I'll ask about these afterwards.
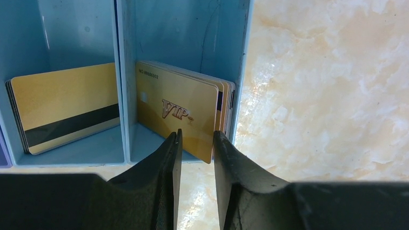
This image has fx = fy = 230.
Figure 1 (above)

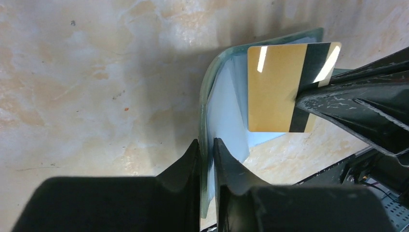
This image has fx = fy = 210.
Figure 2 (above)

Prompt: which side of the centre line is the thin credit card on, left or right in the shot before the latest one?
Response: left

